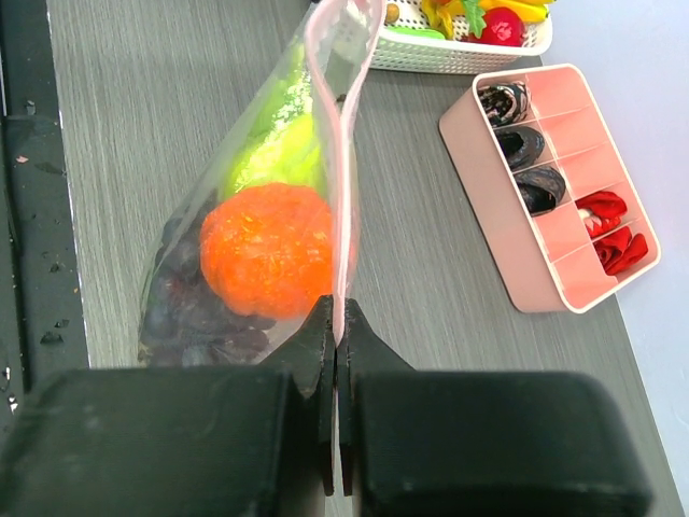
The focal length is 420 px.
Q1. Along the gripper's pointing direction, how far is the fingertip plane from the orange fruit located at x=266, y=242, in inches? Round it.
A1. 2 in

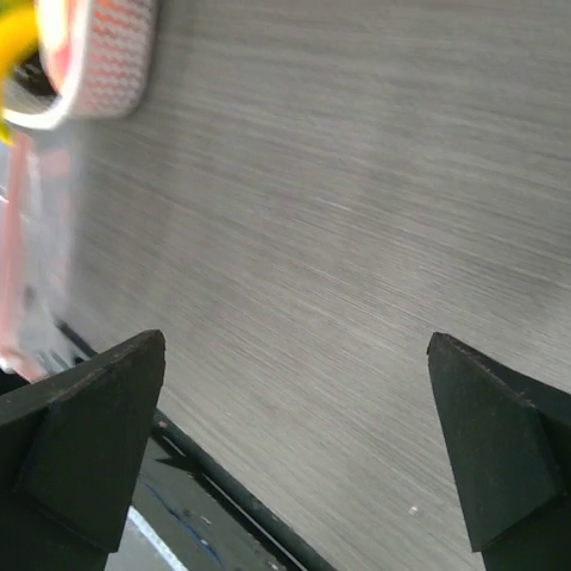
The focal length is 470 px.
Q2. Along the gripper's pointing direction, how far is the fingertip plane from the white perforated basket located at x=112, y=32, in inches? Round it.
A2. 14 in

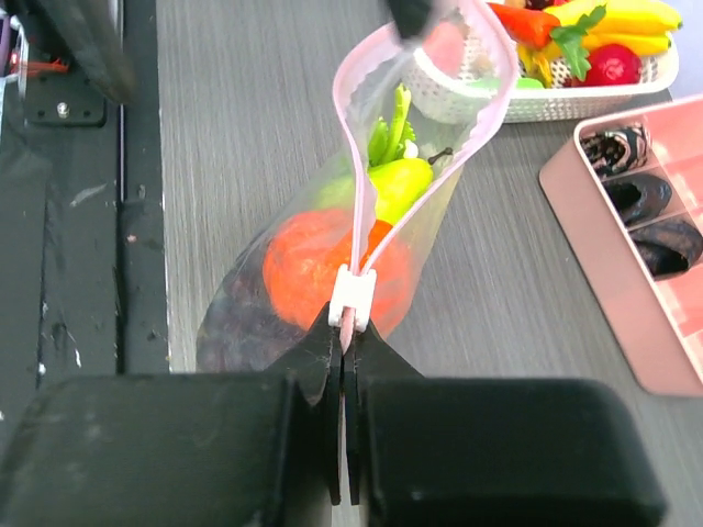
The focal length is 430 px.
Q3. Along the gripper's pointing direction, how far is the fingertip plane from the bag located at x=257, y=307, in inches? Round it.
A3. 2 in

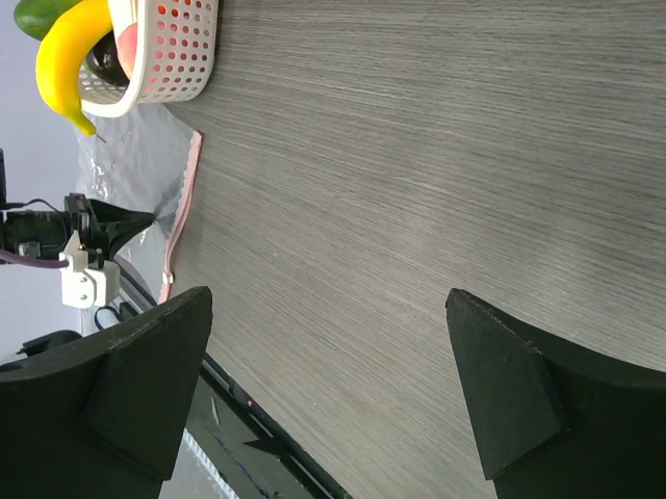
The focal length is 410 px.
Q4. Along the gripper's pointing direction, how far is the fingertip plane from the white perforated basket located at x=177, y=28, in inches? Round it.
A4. 11 in

